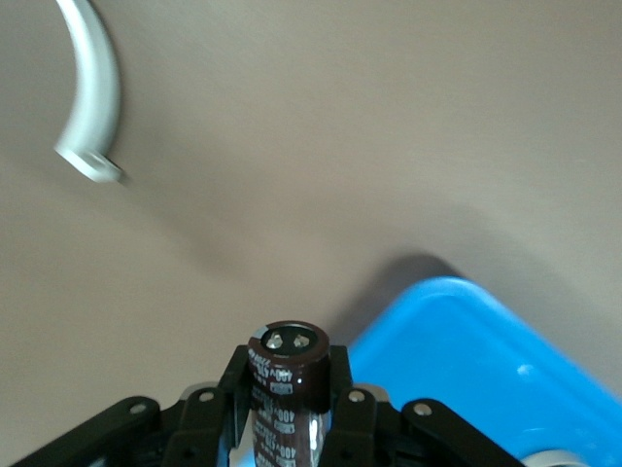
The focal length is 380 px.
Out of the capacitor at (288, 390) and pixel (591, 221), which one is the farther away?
Pixel (591, 221).
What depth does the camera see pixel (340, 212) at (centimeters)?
~27.4 centimeters.
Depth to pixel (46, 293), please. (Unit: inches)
~11.7 inches.
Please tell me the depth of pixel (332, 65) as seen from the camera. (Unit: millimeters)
~245 millimeters.
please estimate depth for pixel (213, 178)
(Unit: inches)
~10.5 inches.
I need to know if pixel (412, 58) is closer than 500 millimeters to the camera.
Yes.
